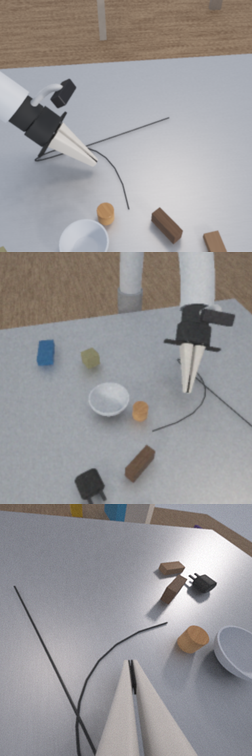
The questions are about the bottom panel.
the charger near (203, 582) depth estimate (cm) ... 29.1
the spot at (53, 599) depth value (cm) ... 21.2
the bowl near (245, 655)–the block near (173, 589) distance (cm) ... 15.7
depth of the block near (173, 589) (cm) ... 24.0
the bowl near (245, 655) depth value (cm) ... 21.7
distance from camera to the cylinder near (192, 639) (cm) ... 18.4
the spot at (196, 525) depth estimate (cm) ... 206.4
